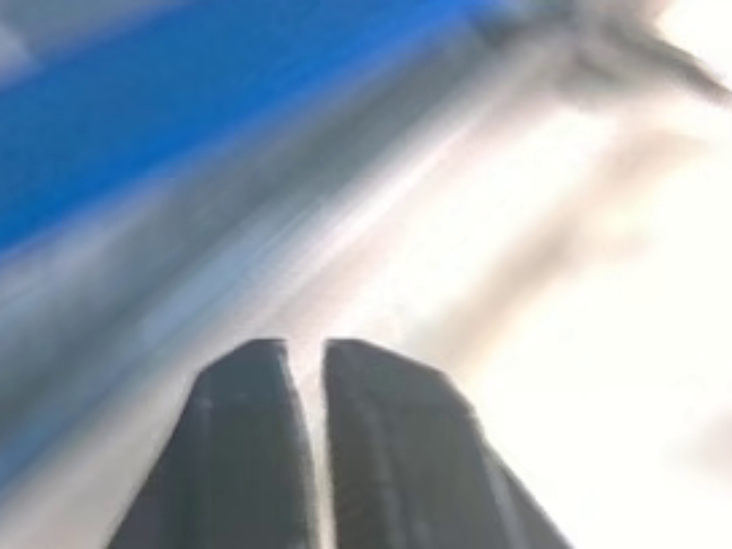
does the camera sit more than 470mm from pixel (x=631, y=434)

No.

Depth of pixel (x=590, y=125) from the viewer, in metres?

0.243m.

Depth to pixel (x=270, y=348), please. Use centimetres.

9.1cm.

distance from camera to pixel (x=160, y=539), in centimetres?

6.8cm.

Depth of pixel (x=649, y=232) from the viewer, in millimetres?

227mm.

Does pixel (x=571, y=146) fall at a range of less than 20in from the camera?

Yes.

